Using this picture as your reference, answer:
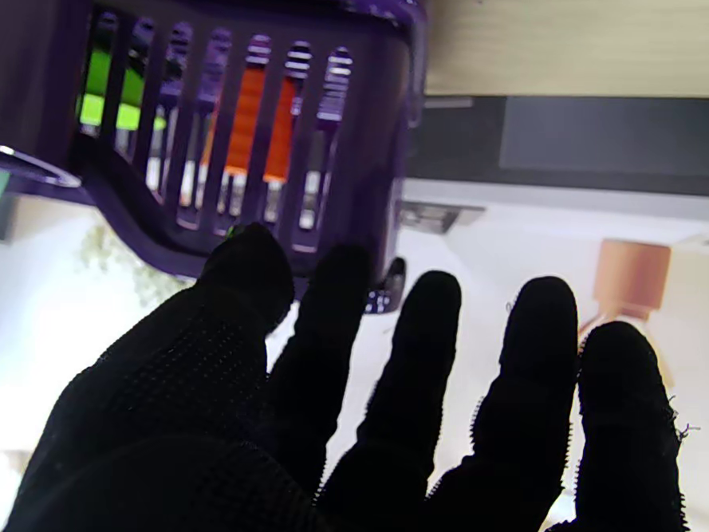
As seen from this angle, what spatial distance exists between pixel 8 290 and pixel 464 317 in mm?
921

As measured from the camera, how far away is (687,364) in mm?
486

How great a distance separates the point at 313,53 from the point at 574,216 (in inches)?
17.51

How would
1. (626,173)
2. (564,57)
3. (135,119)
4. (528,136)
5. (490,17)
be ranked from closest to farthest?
(135,119) < (490,17) < (564,57) < (626,173) < (528,136)

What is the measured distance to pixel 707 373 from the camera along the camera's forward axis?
475 mm

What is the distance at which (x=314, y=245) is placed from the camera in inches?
8.43

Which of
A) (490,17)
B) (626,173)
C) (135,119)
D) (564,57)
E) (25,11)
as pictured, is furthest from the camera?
(626,173)

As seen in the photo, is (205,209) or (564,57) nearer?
(205,209)

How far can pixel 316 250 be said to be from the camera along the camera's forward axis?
8.33 inches

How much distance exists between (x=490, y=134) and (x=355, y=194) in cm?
44.3

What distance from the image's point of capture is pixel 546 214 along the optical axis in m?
0.562

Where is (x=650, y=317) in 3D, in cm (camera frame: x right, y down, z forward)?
(34.3, 5.9, 50.4)

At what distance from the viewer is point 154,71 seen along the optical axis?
0.217 metres

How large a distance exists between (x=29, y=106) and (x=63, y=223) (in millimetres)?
802

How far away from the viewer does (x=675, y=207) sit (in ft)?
1.577

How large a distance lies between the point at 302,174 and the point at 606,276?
46.1 centimetres

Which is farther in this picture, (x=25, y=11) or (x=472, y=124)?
(x=472, y=124)

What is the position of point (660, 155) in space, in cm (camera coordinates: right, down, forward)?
(33.9, -12.1, 48.4)

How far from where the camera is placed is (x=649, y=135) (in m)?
0.486

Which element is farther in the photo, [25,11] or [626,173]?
[626,173]

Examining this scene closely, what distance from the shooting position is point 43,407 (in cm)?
87.9

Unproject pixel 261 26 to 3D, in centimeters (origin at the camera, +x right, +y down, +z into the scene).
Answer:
(-4.5, -11.6, 21.3)

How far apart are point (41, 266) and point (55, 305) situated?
84mm
